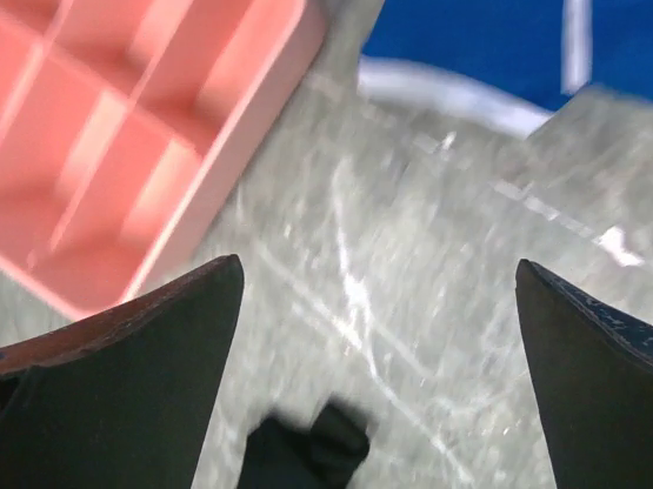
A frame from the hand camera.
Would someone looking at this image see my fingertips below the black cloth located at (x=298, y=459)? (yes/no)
No.
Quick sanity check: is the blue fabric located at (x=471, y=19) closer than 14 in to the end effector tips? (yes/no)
Yes.
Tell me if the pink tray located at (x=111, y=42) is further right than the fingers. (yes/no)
No.
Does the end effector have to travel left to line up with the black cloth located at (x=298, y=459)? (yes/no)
Yes.
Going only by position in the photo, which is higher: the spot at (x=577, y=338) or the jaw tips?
The jaw tips.
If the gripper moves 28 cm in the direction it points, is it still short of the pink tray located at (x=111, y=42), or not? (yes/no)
No.
